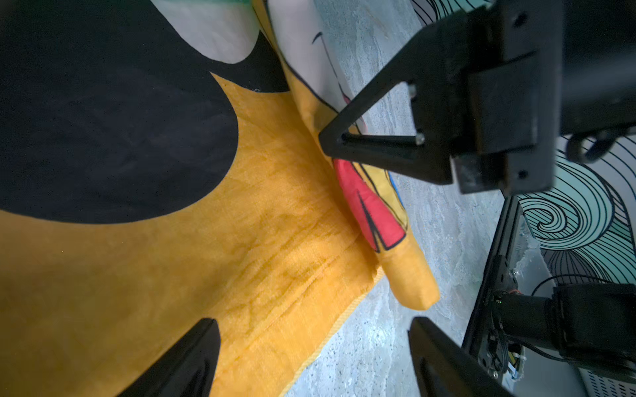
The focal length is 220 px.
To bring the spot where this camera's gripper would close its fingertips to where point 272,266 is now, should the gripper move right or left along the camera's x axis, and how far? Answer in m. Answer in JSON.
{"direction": "left", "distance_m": 0.032}

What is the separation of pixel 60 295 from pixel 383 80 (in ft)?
0.621

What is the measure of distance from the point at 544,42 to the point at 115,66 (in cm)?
21.0

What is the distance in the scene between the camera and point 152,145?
139 millimetres

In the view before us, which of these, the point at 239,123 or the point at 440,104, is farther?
the point at 239,123

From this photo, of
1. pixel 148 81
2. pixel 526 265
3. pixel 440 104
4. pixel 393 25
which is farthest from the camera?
pixel 526 265

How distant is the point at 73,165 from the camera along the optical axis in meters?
0.118

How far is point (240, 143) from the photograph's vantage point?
0.561 ft

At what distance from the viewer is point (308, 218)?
19.0cm

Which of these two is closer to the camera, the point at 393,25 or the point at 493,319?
the point at 493,319

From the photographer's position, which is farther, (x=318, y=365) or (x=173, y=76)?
(x=318, y=365)

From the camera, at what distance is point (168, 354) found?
0.073 m

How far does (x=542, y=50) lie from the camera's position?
74 millimetres

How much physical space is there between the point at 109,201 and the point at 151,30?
4.42 inches

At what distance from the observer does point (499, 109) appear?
85mm

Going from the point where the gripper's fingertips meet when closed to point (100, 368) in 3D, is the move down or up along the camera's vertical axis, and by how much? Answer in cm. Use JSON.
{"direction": "down", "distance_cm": 3.0}

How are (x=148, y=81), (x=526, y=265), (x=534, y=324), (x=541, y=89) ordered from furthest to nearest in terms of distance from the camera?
(x=526, y=265), (x=534, y=324), (x=148, y=81), (x=541, y=89)

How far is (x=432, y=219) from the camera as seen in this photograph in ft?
1.023

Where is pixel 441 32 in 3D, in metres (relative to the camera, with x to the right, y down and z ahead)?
(0.053, -0.066, 0.093)

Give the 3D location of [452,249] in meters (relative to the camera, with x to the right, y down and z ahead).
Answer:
(0.200, 0.070, 0.325)

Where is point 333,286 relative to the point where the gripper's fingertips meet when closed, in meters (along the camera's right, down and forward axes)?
(0.015, 0.021, 0.097)

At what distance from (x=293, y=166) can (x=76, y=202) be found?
13.4cm

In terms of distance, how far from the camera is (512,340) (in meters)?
0.325

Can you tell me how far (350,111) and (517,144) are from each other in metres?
0.076

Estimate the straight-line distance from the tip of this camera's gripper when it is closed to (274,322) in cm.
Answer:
7.8

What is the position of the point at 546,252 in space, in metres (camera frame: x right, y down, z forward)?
(0.570, 0.123, 0.547)

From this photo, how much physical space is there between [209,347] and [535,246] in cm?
67.4
